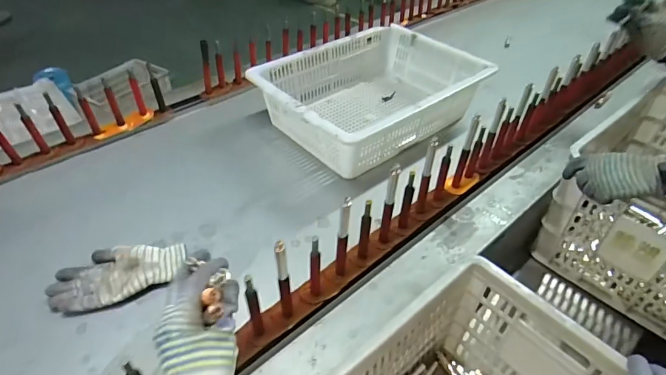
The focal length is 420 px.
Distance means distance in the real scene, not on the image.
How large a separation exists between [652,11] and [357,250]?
904 millimetres

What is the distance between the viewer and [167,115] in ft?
3.419

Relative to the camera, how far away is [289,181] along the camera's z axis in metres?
0.875

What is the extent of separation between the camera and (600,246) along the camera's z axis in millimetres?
838

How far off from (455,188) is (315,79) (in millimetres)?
493

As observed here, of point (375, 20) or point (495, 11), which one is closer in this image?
point (375, 20)

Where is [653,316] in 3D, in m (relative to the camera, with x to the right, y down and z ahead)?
(0.631, 0.254, 0.821)

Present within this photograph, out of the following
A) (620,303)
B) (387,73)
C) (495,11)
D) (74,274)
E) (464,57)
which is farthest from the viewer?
(495,11)

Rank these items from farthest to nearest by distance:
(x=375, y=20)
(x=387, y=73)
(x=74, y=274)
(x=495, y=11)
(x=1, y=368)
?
1. (x=495, y=11)
2. (x=375, y=20)
3. (x=387, y=73)
4. (x=74, y=274)
5. (x=1, y=368)

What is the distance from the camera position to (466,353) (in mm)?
751

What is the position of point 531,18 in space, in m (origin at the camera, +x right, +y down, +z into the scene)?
(0.724, -0.617, 1.526)

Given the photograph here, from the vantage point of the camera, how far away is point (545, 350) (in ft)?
1.961

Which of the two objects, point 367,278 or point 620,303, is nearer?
point 367,278

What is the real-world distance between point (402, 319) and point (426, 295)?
0.049m

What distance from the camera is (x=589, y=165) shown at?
29.21 inches

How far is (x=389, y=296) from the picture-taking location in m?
0.677

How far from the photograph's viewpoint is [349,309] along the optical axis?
655 mm

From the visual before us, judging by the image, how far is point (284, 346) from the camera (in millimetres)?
605

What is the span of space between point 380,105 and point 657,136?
75.7 centimetres

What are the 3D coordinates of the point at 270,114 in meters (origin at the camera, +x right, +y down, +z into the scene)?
(-0.155, -0.182, 1.039)

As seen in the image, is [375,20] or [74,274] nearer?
[74,274]

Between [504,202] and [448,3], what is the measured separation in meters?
1.128

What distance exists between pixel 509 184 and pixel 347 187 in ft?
1.137
